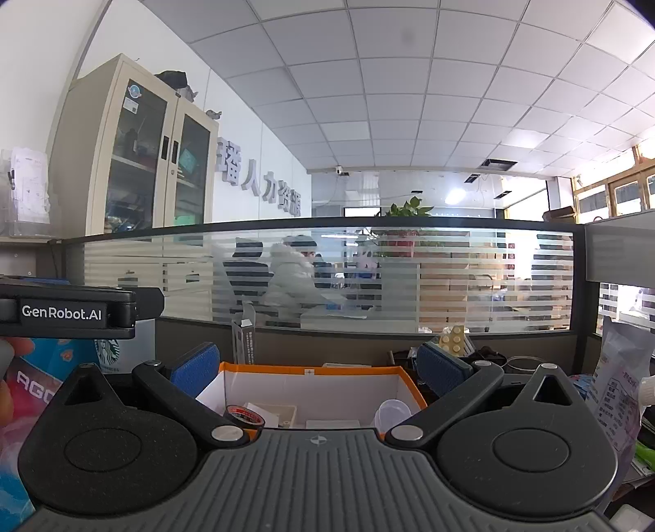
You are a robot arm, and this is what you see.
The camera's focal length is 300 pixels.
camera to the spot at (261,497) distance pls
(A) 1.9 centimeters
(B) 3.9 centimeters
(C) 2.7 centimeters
B

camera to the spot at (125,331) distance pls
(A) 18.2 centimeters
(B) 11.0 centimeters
B

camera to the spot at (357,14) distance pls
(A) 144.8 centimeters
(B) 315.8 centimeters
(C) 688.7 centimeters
A

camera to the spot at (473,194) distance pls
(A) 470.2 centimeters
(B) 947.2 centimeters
A

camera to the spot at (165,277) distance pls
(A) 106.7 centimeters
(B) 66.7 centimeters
B

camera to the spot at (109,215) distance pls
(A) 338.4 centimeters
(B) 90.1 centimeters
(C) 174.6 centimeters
B

